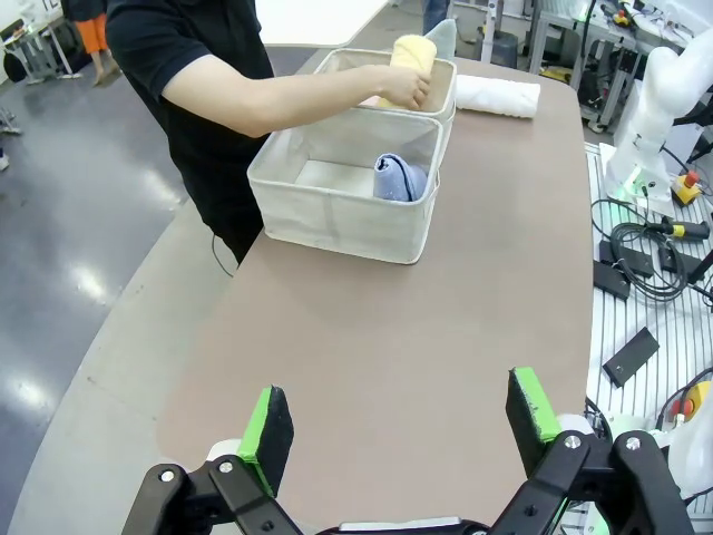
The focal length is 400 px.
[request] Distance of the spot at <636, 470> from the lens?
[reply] Depth: 6.8 cm.
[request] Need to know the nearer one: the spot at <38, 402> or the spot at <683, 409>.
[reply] Going with the spot at <683, 409>.
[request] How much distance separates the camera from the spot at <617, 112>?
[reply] Roughly 208.3 cm from the viewpoint.
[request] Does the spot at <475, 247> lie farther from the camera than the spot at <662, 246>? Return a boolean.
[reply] False
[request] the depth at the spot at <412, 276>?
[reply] Roughly 65.0 cm from the viewpoint.
